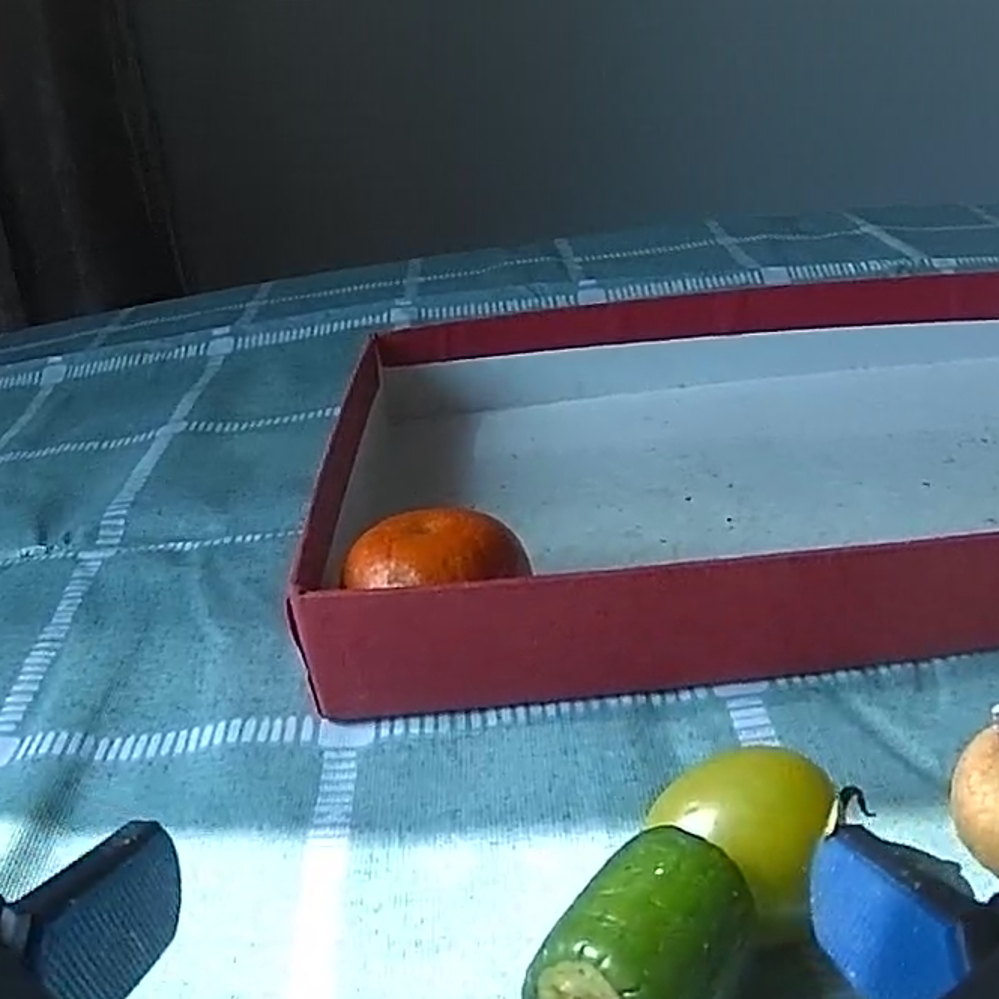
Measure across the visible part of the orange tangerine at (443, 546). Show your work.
Physical size ≈ 3.9 cm
Edges: (346, 554), (518, 540)
Size in the image = √((518 − 346)² + (554 − 540)²) = 173 px
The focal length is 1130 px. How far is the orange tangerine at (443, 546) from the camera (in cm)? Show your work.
Depth = focal length × physical size ÷ size in the image = 1130 × 3.9 ÷ 173 = 25.5 cm
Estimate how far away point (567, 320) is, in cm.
39.4
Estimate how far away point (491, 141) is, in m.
1.184
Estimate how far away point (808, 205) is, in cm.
115.4
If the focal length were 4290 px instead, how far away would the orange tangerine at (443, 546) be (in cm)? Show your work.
Depth = focal length × physical size ÷ size in the image = 4290 × 3.9 ÷ 173 = 96.7 cm
